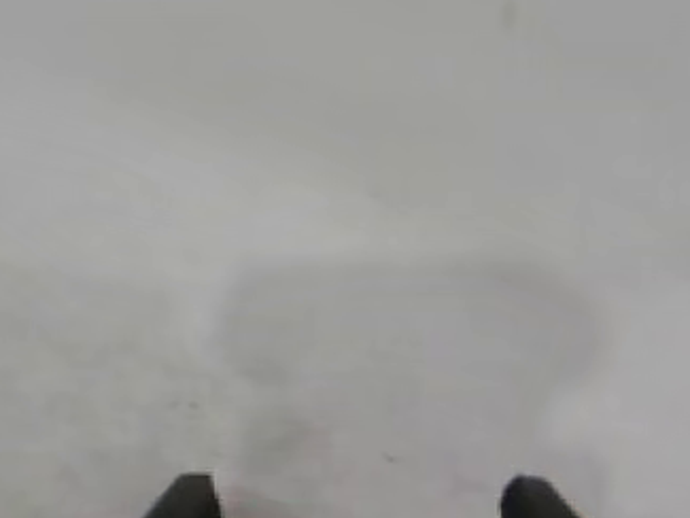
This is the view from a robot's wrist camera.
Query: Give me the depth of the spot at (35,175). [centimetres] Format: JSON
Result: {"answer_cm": 24.4}
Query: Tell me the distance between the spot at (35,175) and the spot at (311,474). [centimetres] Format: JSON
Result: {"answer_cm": 9.0}
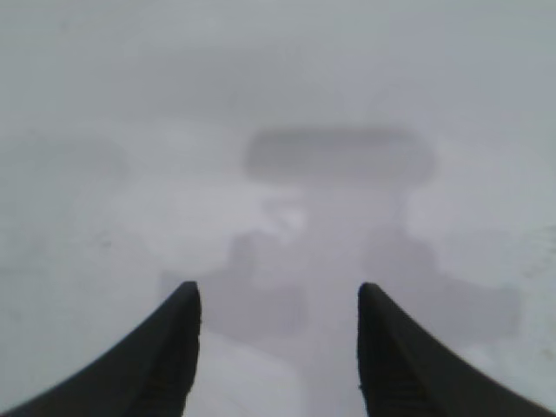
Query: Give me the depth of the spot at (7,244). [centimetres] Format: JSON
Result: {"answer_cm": 22.0}
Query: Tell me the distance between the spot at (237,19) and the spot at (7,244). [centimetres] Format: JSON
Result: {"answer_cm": 15.6}
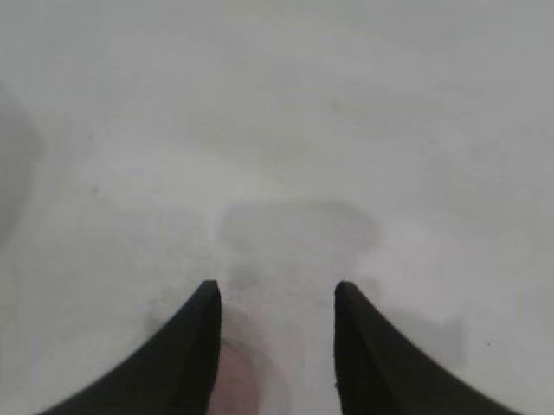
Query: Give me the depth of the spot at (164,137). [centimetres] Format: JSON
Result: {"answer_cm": 24.1}
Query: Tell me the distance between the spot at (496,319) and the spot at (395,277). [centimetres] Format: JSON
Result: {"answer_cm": 5.1}
